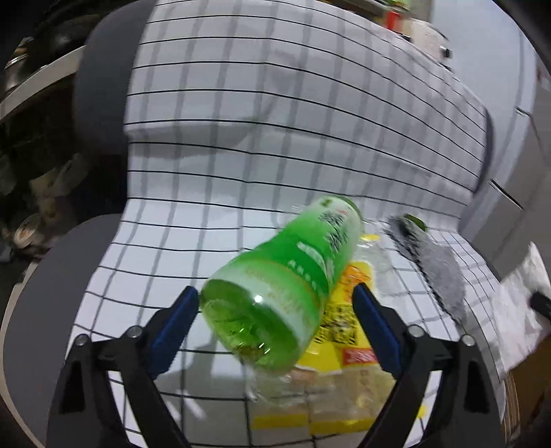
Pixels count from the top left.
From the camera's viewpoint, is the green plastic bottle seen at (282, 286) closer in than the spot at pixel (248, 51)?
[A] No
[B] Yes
B
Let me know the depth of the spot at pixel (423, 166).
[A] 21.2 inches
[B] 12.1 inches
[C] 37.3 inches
B
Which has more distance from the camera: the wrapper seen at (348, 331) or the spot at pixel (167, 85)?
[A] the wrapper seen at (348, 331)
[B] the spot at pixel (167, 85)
B
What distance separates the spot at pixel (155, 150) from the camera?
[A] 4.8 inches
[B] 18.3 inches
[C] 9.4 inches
C
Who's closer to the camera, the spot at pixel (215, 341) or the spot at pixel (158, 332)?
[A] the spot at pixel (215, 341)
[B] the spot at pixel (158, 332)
B
